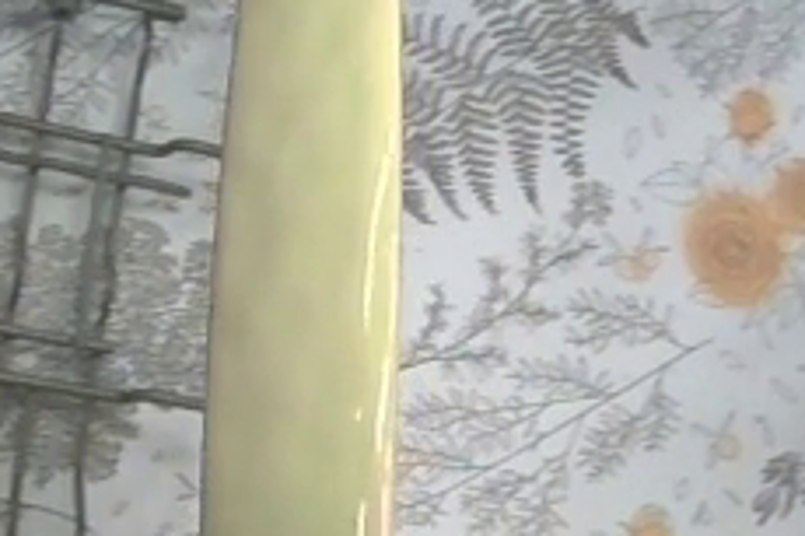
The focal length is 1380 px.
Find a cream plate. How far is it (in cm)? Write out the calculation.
Position in the image: (299, 443)
Opposite edges: (205, 478), (390, 485)
Span in pixels = √((390 - 205)² + (485 - 478)²) = 185 px
Actual span ≈ 1.4 cm
Depth = focal length × actual span / span in pixels = 1380 × 1.4 / 185 = 10.4 cm
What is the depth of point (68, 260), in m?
0.452
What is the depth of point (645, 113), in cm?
52.5
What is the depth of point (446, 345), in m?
0.488
